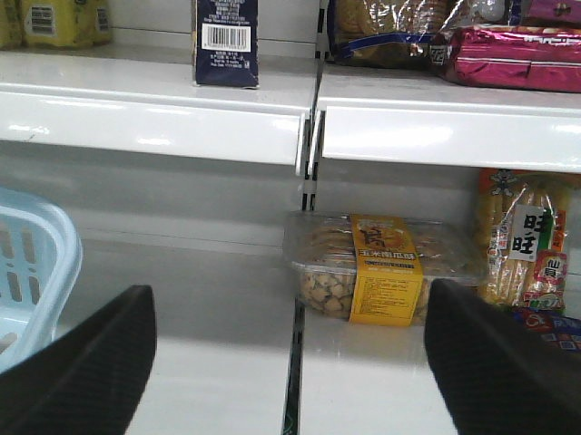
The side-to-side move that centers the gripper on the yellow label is 10.0 centimeters right.
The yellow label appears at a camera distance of 49.8 centimeters.
